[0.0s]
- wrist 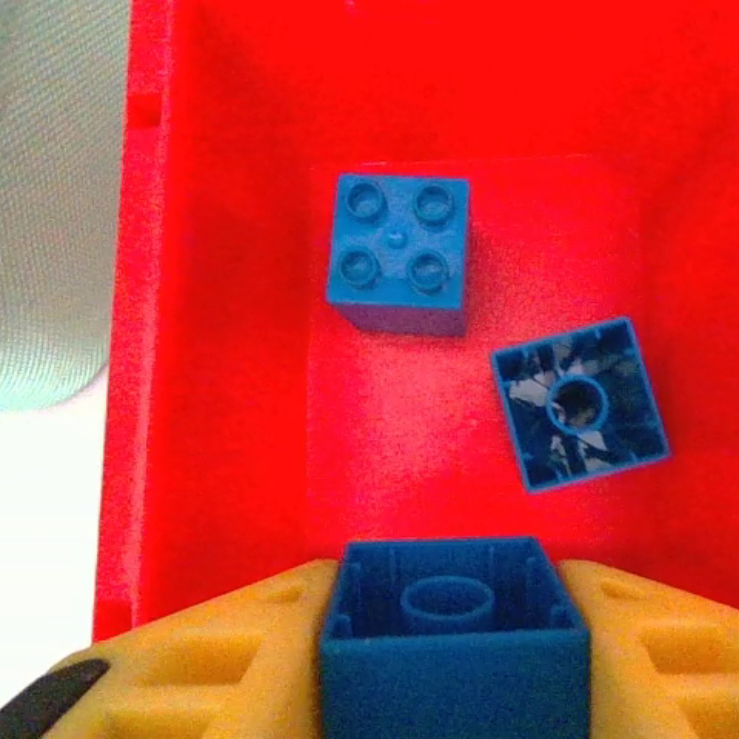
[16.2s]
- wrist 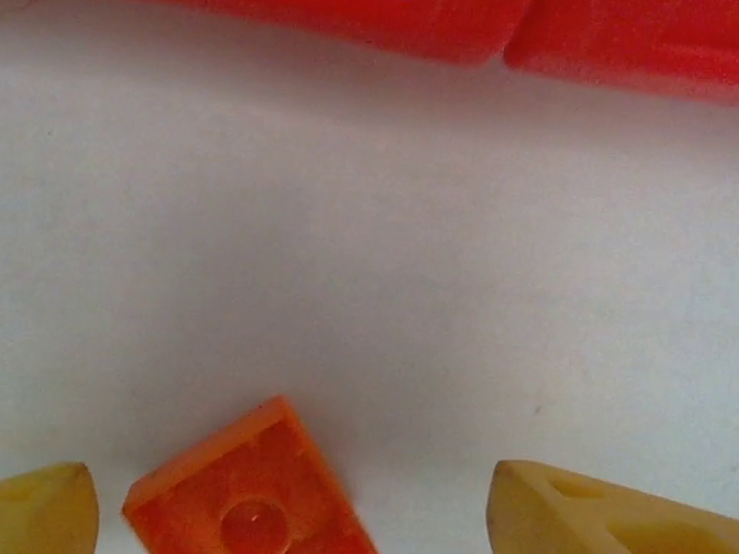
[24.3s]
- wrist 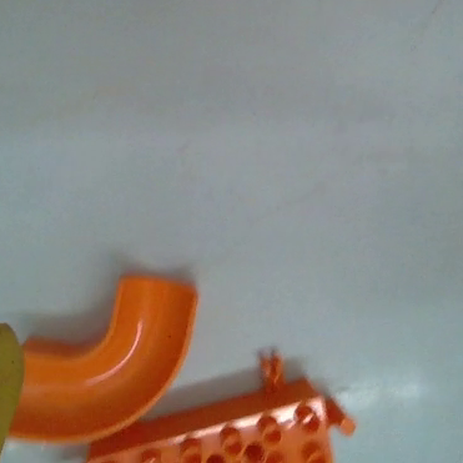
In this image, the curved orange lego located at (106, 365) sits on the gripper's left.
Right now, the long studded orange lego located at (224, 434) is 12 centimeters from the gripper tips.
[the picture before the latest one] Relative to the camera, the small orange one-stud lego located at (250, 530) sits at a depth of 10 centimeters.
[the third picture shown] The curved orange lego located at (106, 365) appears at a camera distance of 19 centimeters.
